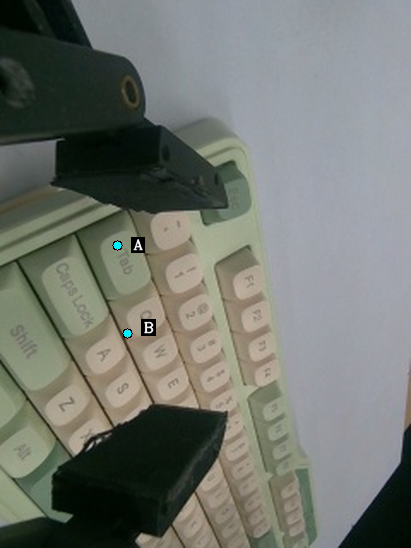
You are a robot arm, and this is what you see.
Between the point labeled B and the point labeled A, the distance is 35 mm.
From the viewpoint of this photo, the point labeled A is 120 mm away.
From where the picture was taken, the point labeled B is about 136 mm away.
